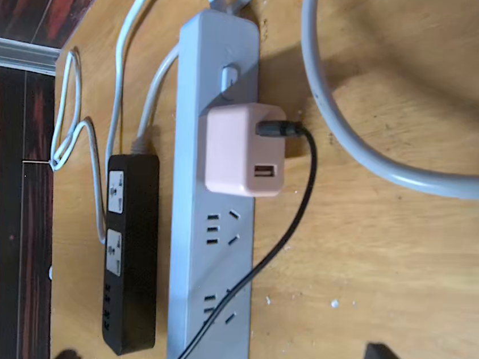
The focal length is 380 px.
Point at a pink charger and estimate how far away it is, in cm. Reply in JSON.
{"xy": [243, 153], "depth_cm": 17.3}
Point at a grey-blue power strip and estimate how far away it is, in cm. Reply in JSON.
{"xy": [210, 237], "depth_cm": 20.5}
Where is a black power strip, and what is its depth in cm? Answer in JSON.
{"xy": [129, 249], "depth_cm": 31.8}
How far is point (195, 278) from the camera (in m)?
0.201
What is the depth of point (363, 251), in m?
0.167
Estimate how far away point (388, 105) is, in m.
0.160
